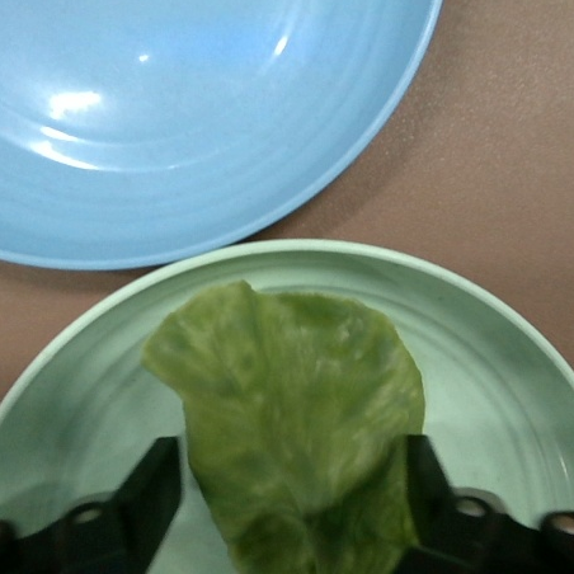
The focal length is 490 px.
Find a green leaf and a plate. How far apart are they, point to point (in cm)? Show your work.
Green leaf: at (299, 384), depth ≈ 14.0 cm
Plate: at (117, 117), depth ≈ 15.2 cm
Gap across the image ≈ 9.8 cm
Depth gap = 15.2 - 14.0 = 1.2 cm
Total distance = √(gap across the image² + depth gap²) = √(9.8² + 1.2²) = 9.9 cm
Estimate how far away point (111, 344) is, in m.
0.139
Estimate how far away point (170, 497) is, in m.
0.145
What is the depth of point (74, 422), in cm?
14.6
